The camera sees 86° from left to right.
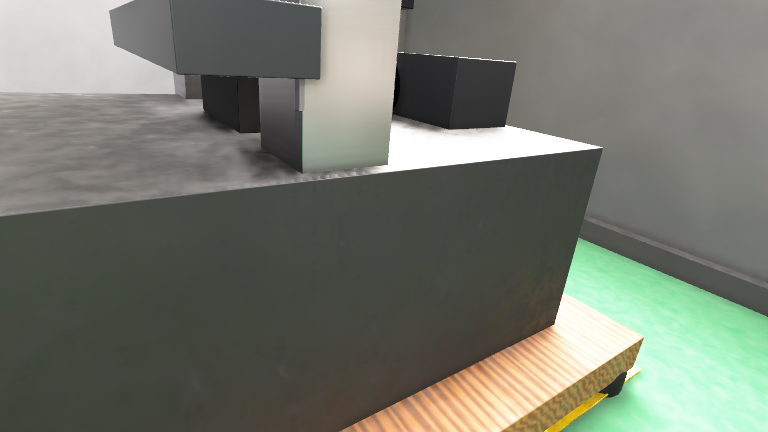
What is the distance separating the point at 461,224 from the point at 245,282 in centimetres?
37.6

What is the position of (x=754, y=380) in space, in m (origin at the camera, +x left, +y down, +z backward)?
(-1.045, 0.464, -1.163)

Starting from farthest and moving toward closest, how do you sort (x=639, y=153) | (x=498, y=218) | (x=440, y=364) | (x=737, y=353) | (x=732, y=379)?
(x=639, y=153)
(x=737, y=353)
(x=732, y=379)
(x=440, y=364)
(x=498, y=218)

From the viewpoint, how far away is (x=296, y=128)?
0.537 meters

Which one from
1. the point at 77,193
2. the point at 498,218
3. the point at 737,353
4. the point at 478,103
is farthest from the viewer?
the point at 737,353

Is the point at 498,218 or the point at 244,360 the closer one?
the point at 244,360

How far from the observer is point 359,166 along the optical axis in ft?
1.943

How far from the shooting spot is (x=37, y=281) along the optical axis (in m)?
0.392

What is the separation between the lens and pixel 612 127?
1.887 metres

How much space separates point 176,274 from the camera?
465 mm

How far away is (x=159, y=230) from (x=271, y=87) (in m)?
0.260

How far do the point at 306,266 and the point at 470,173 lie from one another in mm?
312

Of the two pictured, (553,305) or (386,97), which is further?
(553,305)

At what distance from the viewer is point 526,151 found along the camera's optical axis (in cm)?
80.0

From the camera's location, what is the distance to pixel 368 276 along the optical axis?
0.636 metres

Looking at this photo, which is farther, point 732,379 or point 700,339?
point 700,339

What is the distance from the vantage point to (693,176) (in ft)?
5.441

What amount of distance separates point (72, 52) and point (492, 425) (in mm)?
2393

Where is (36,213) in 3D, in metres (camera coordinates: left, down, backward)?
(0.314, -0.002, -0.373)

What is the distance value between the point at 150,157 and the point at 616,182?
1942 millimetres

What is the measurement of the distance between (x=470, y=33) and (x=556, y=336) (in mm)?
2016

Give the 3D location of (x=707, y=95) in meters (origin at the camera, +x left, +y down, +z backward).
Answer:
(-1.241, -0.462, -1.581)

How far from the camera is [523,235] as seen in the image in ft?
2.776
